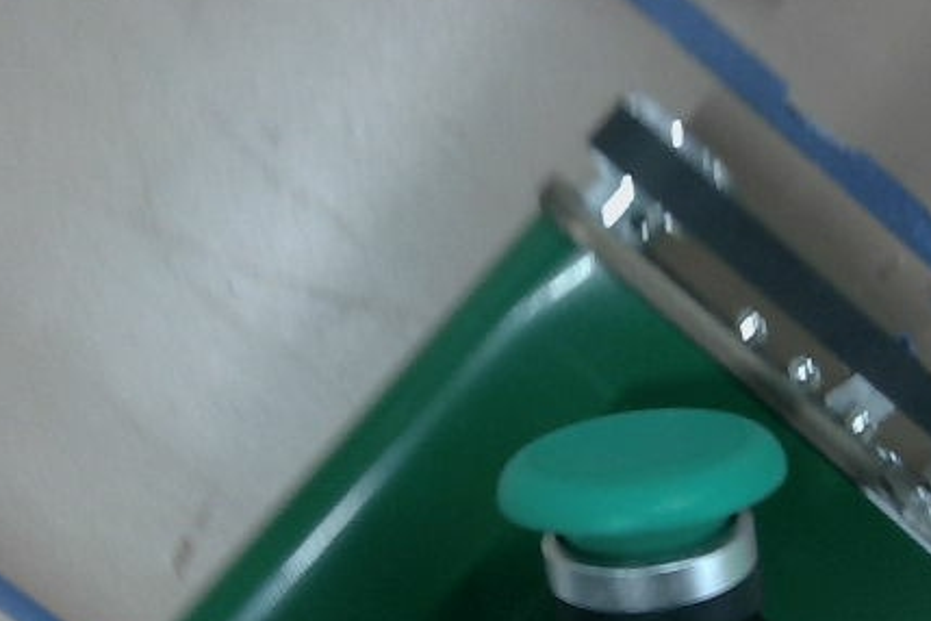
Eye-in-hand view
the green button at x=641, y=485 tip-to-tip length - 42 mm
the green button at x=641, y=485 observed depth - 143 mm
